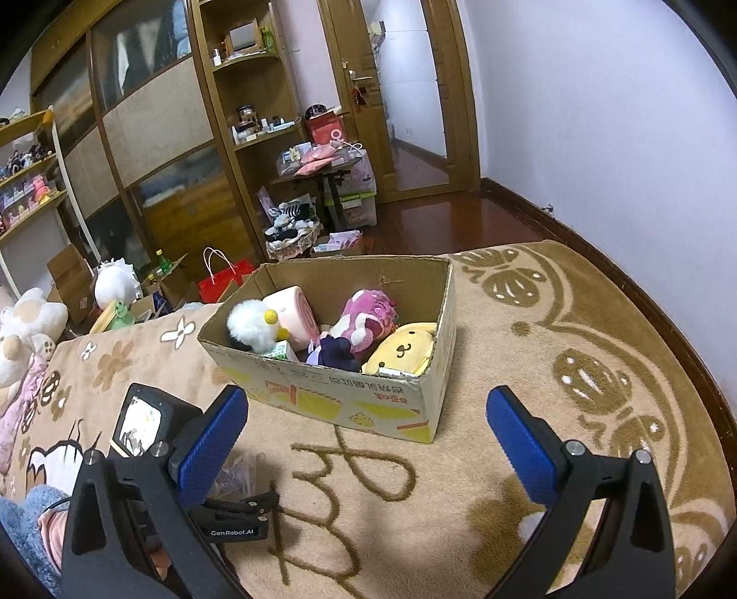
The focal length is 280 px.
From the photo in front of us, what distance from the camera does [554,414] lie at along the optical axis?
22.2 cm

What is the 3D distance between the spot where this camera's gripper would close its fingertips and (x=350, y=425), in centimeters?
15.9

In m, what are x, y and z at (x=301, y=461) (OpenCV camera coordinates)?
(-0.067, 0.157, 0.251)

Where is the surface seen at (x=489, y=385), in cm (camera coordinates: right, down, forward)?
(12.7, 8.3, 26.8)

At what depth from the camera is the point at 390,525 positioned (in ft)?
0.617

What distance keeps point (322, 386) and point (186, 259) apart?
143.5cm

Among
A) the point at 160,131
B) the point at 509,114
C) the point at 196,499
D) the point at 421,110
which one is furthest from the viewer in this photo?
the point at 421,110

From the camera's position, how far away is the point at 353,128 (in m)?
1.583

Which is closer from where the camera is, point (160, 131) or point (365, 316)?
point (365, 316)

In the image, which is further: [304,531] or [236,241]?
[236,241]

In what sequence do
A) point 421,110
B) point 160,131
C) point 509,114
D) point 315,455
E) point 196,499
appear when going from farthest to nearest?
point 421,110 → point 509,114 → point 160,131 → point 315,455 → point 196,499

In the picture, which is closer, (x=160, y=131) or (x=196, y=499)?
(x=196, y=499)

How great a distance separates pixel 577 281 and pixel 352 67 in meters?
1.804

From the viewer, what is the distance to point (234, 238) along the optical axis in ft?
4.589

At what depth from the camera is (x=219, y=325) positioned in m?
0.295

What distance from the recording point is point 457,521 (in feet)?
0.581

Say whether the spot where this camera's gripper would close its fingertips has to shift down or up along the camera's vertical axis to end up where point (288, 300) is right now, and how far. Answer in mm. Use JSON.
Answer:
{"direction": "up", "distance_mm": 43}

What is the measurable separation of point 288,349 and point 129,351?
1.547ft

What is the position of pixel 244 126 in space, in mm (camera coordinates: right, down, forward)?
(-616, -897, 1111)

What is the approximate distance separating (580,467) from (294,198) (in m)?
1.639

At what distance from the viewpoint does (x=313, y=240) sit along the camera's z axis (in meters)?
1.354

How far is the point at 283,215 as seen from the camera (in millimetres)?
1318

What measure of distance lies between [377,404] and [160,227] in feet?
5.580

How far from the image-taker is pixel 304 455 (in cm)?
25.6

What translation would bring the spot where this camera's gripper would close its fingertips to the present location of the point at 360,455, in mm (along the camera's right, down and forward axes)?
(-8, 107, 117)

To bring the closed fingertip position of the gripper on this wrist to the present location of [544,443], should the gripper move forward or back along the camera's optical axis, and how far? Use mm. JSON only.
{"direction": "back", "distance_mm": 63}

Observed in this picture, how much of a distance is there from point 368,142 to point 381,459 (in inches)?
74.04
